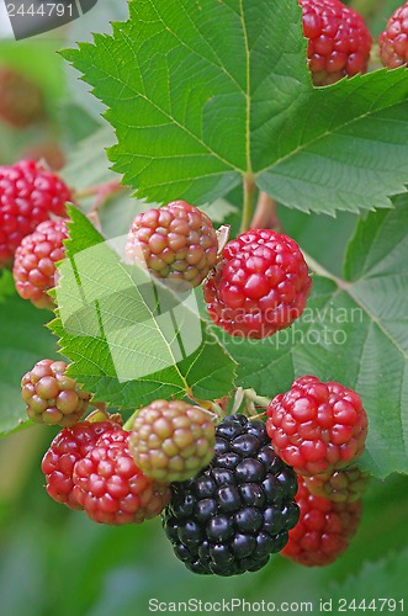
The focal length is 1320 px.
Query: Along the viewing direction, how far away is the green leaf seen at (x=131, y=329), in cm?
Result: 20.3 cm
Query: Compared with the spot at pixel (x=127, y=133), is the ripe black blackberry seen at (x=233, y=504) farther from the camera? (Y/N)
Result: N
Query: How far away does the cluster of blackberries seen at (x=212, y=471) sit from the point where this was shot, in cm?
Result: 20.1 cm
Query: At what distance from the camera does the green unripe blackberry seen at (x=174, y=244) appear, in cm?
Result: 20.0 cm
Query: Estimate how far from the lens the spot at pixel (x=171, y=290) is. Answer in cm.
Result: 20.3 cm
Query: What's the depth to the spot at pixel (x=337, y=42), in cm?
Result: 22.8 cm
